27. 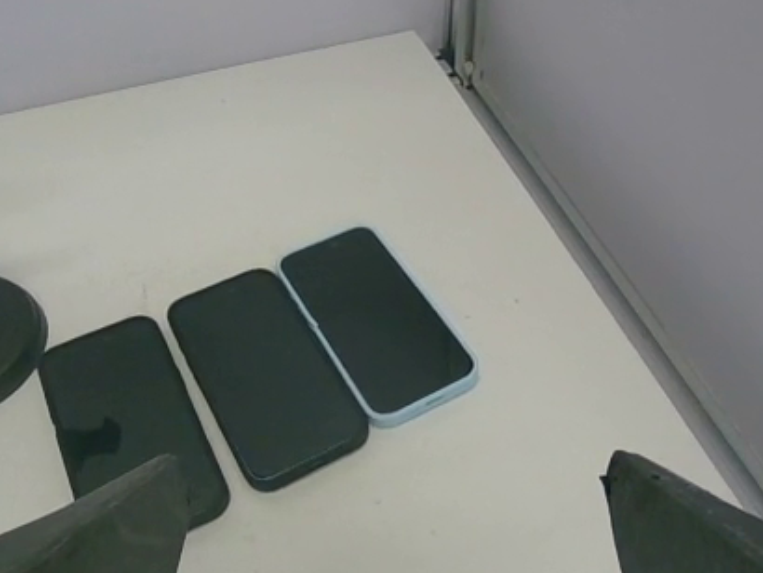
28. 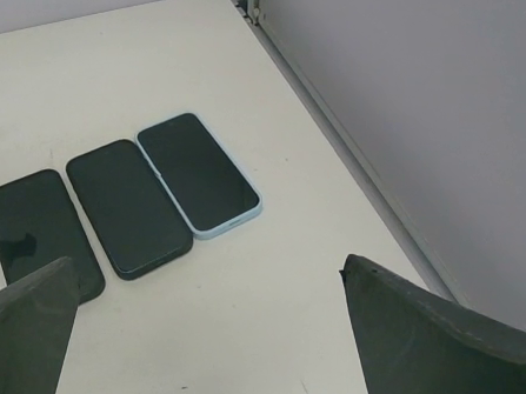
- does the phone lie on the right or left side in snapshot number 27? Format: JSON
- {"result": "left"}
